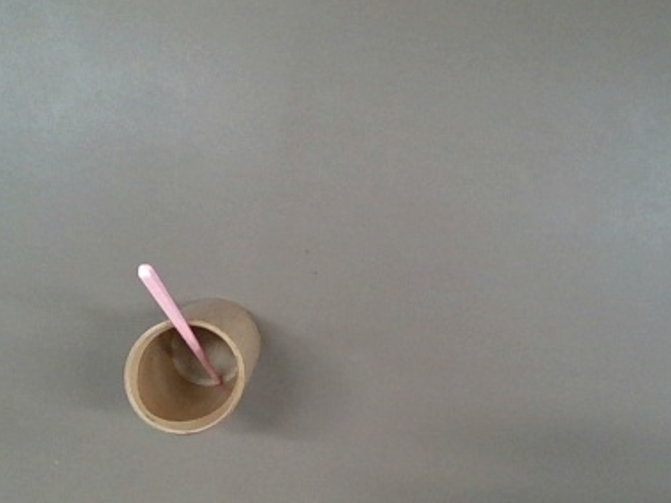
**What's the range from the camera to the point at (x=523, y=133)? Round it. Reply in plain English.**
The depth is 23 inches.

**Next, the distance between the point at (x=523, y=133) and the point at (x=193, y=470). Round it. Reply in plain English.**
Best guess: 16 inches.

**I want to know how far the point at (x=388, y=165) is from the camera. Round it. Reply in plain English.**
It's roughly 23 inches from the lens.

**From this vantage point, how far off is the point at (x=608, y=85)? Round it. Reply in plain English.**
The camera is 23 inches from the point at (x=608, y=85).

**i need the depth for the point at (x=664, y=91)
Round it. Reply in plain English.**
I'd estimate 23 inches.

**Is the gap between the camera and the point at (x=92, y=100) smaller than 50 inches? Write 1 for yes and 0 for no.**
1

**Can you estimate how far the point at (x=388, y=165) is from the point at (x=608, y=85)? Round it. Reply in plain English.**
~7 inches

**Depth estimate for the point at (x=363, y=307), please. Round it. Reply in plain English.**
The depth is 23 inches.

